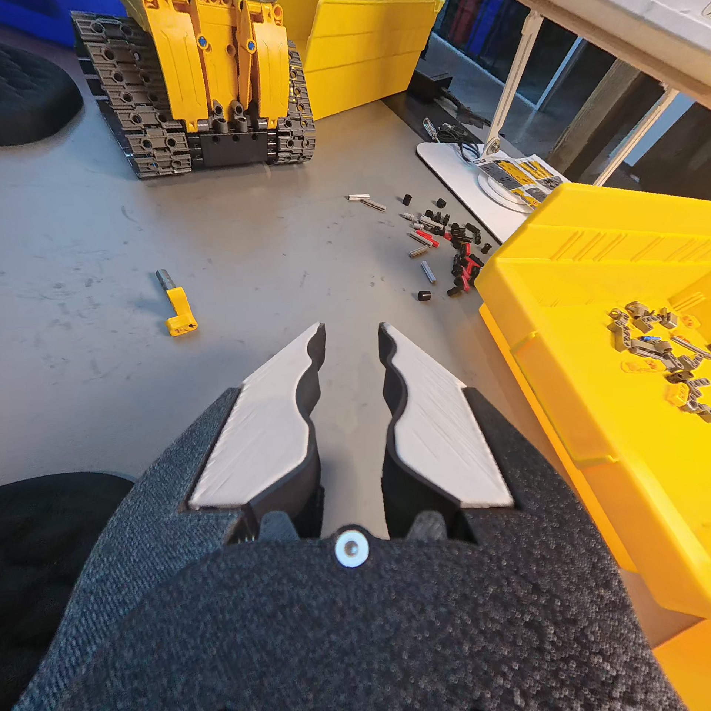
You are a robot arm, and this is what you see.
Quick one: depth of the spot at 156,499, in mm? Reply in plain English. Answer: The distance from the camera to the spot at 156,499 is 63 millimetres.
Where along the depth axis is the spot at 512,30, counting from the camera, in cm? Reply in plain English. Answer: The z-distance from the camera to the spot at 512,30 is 336.0 centimetres.
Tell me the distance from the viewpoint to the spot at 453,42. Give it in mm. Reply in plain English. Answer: In camera coordinates, the spot at 453,42 has a depth of 3770 millimetres.
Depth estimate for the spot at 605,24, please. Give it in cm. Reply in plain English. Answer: From where the picture was taken, the spot at 605,24 is about 22.6 centimetres away.
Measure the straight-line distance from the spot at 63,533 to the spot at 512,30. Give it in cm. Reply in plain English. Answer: The actual distance between the spot at 63,533 and the spot at 512,30 is close to 528.5 centimetres.
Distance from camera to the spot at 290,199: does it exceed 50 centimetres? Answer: no
